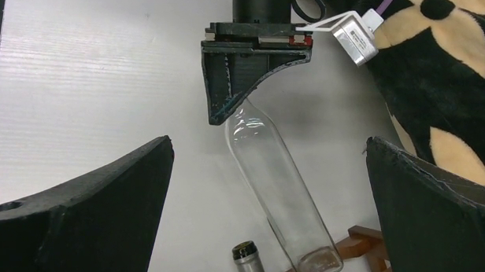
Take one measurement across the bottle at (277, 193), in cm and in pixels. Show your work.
True size: about 6.4 cm
Edge pixels: (259, 203), (302, 181)
Apparent size = sqrt((302 - 259)^2 + (203 - 181)^2) = 48 px
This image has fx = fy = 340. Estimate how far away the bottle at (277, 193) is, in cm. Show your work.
Depth = focal length * true size / apparent size = 340 * 6.4 / 48 = 45.3 cm
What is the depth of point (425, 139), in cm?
35.4
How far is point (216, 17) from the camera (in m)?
0.454
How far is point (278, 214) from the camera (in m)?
0.434
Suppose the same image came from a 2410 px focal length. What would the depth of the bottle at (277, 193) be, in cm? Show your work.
Depth = focal length * true size / apparent size = 2410 * 6.4 / 48 = 321.3 cm
